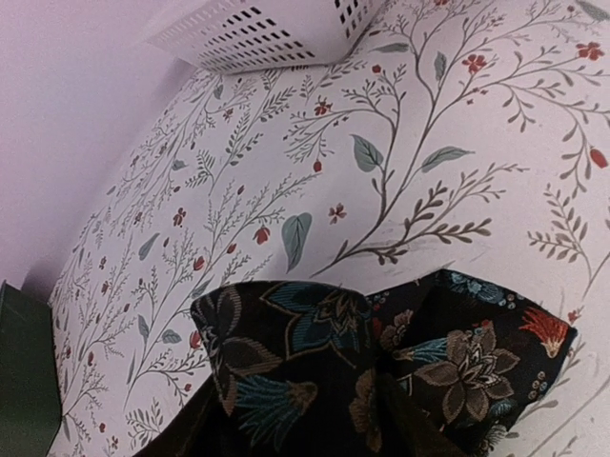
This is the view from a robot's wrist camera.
The gripper's remaining advance to be level with the white basket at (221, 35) is 20.0 cm.
The TCP must translate sideways to align with the white basket, by 6.4 cm to the left.
In the wrist view, the vertical jog that puts the tool tip in line with the white basket is 12.5 cm up.
